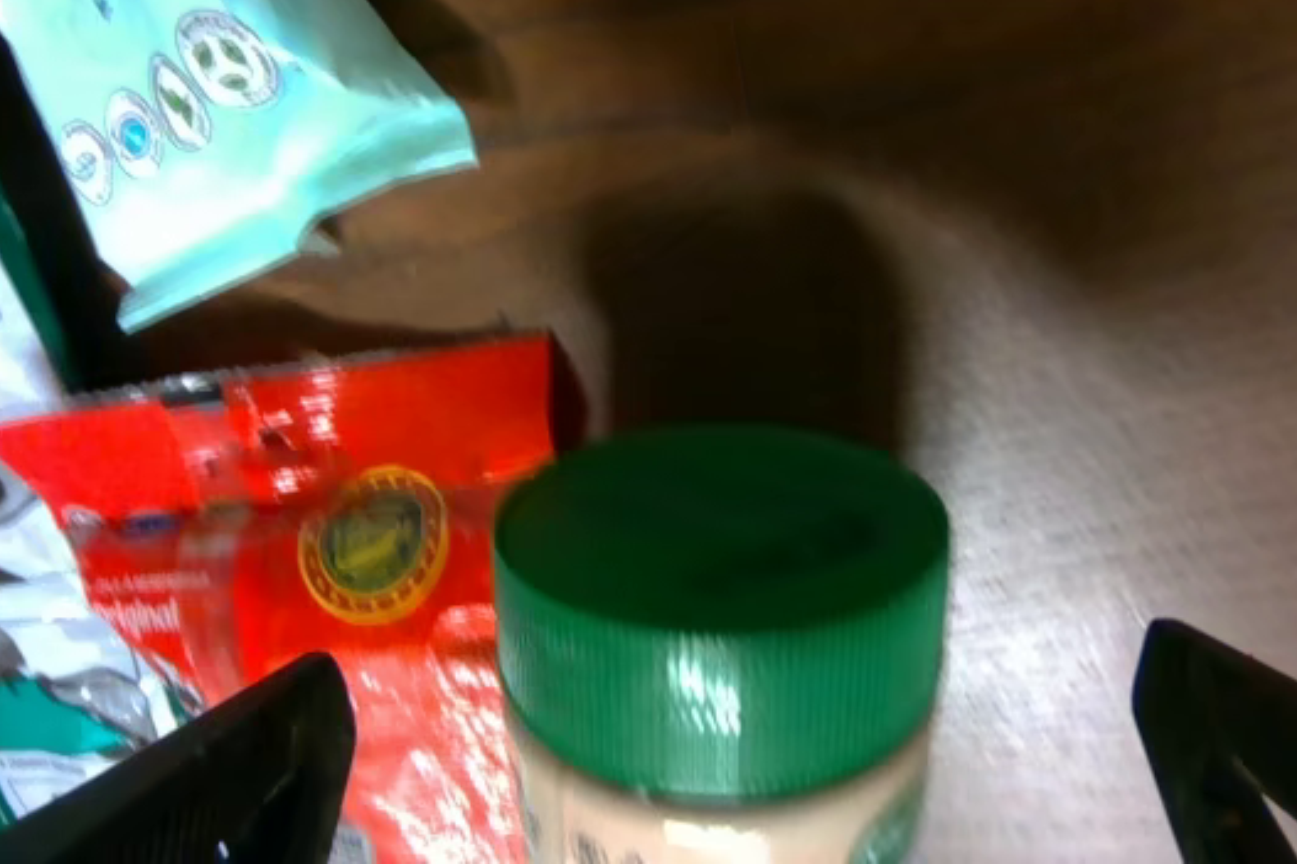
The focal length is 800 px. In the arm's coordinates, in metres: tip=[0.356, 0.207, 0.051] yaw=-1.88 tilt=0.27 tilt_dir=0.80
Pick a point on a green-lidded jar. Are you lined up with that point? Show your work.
Green-lidded jar: pixel (719, 592)
Where the gripper would land: (722, 710)
Offset right in the image ≈ -0.001 m
Offset up in the image ≈ 0.014 m
Image right, in the arm's axes = (cos(yaw), sin(yaw)) = (cos(-1.88), sin(-1.88)) = (-0.304, -0.953)
Image up, in the arm's axes = (-sin(yaw), cos(yaw)) = (0.953, -0.304)
Move = offset right · image right + offset up · image up = -0.001 · (-0.304, -0.953) + 0.014 · (0.953, -0.304) = (0.014, -0.003) m
Goal = tip + move = (0.356, 0.207) + (0.014, -0.003) = (0.370, 0.204) m
Length of the move = √(0.014² + (-0.003)²) = 0.014 m
Lined up (within 0.02 m)? 0.014 < 0.02, so yes
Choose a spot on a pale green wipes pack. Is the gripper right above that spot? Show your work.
Pale green wipes pack: pixel (215, 102)
Where the gripper would land: (722, 710)
Offset right in the image ≈ -0.085 m
Offset up in the image ≈ 0.071 m
Image right, in the arm's axes = (cos(yaw), sin(yaw)) = (cos(-1.88), sin(-1.88)) = (-0.304, -0.953)
Image up, in the arm's axes = (-sin(yaw), cos(yaw)) = (0.953, -0.304)
Move = offset right · image right + offset up · image up = -0.085 · (-0.304, -0.953) + 0.071 · (0.953, -0.304) = (0.094, 0.059) m
Goal = tip + move = (0.356, 0.207) + (0.094, 0.059) = (0.450, 0.266) m
Length of the move = √(0.094² + 0.059²) = 0.111 m
Lined up (within 0.02 m)? 0.111 ≥ 0.02, so no
